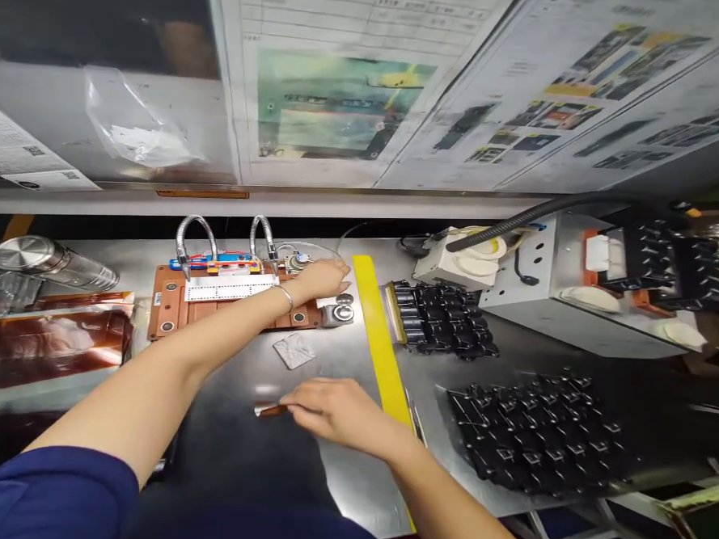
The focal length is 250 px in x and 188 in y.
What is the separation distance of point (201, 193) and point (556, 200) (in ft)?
2.144

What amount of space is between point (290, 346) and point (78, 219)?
5.495 ft

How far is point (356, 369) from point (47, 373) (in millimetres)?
582

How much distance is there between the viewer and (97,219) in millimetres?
1143

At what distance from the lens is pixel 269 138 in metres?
0.271

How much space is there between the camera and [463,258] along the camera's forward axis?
24.81 inches

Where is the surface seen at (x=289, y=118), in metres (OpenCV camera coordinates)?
(-0.073, -0.215, 0.254)

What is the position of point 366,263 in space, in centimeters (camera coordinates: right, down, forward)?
(1.3, -1.9, 66.3)

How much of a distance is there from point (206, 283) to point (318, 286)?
21.8 centimetres

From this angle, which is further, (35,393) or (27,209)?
(27,209)

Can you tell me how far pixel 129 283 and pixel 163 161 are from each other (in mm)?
419

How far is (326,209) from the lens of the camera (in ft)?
1.882

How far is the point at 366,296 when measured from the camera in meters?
0.625

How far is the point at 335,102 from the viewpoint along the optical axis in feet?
0.822

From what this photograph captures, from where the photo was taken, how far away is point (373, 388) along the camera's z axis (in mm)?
553

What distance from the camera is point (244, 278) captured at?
44.4 cm

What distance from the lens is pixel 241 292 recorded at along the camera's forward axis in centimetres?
42.6

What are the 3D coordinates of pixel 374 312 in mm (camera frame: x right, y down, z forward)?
(30, 129, 619)

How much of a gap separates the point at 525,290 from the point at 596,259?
13.3cm

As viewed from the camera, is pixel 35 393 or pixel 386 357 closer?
pixel 35 393
